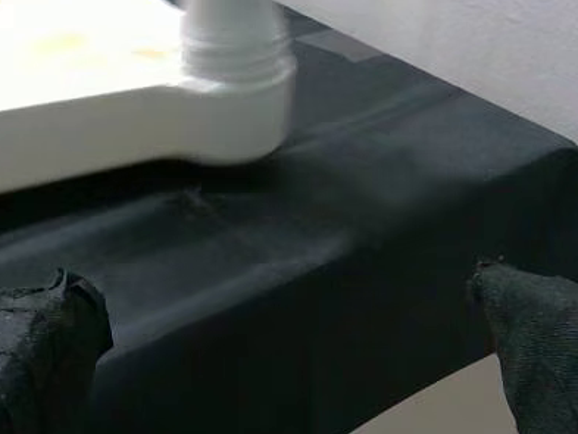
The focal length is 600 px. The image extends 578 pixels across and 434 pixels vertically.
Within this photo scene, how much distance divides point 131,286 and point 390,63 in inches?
10.80

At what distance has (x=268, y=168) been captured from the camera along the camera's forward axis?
0.290 meters

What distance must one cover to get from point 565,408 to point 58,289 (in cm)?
7.5

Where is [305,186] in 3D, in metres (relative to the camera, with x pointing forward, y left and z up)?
(0.282, -0.007, 0.014)

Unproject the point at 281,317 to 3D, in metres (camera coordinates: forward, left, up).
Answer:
(0.231, 0.003, -0.039)

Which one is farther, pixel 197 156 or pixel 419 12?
pixel 419 12

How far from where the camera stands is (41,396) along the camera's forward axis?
7.3cm

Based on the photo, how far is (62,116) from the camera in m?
0.238

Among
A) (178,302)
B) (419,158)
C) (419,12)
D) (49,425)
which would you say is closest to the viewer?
(49,425)

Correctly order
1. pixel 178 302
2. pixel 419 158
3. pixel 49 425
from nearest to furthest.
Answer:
pixel 49 425, pixel 178 302, pixel 419 158

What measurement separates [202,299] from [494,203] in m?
0.166

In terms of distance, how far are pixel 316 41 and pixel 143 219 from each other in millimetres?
244

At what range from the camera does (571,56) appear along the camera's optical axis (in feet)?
1.174

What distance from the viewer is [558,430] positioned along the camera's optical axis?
82mm

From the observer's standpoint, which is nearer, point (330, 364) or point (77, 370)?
point (77, 370)

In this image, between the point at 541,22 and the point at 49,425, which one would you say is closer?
the point at 49,425

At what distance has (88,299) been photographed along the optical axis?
0.097m

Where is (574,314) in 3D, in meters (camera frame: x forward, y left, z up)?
(0.081, -0.038, -0.013)

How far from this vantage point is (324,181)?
286 millimetres

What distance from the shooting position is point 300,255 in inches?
9.57

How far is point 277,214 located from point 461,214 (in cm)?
9.2

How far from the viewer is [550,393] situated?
0.273ft

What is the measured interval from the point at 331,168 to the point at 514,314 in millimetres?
206
